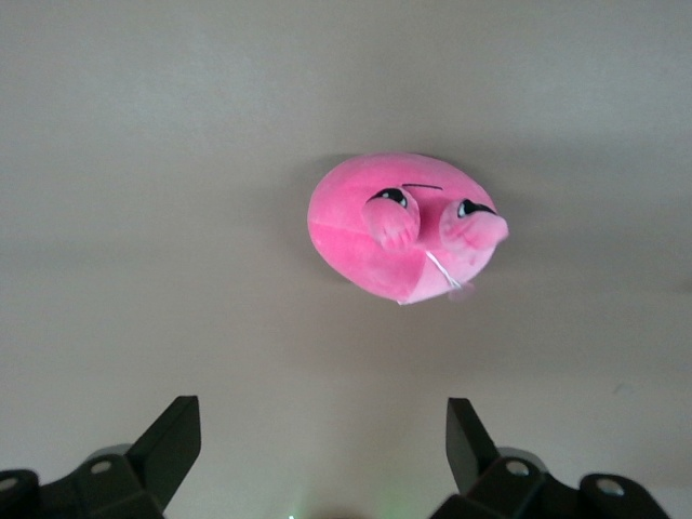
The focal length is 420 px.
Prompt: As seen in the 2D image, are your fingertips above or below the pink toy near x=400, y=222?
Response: Below.

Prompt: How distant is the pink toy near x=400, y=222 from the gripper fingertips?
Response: 0.169 m.

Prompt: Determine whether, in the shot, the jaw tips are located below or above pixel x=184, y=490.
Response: Above.

